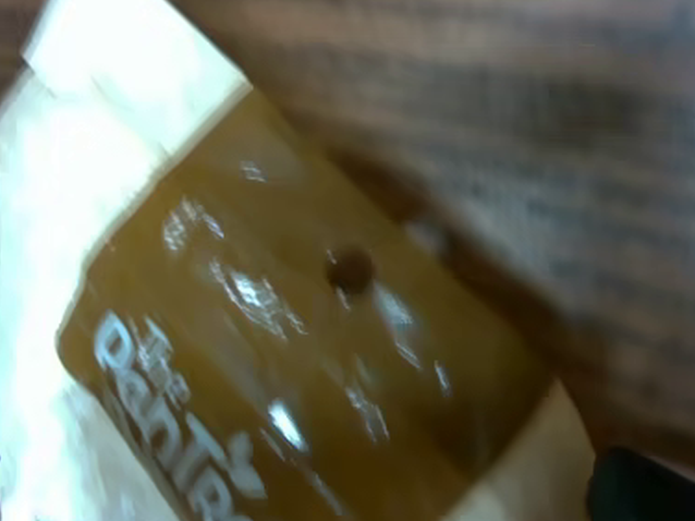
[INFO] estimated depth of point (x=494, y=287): 11.4 cm
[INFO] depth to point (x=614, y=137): 10.4 cm
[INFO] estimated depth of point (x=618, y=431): 10.9 cm
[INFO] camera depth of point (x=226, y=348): 10.3 cm
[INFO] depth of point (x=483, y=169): 11.2 cm
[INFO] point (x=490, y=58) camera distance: 11.0 cm
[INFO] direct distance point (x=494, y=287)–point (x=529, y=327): 1.0 cm
